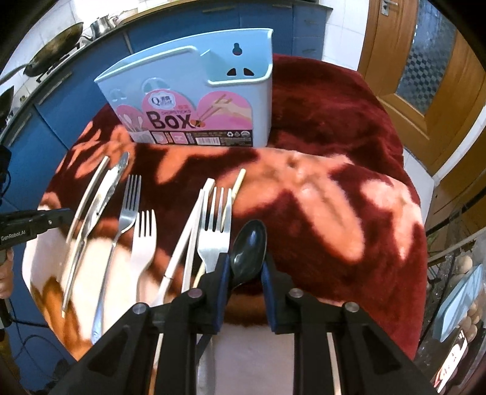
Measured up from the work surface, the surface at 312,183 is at 0 millimeters.
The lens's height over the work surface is 132 millimeters.
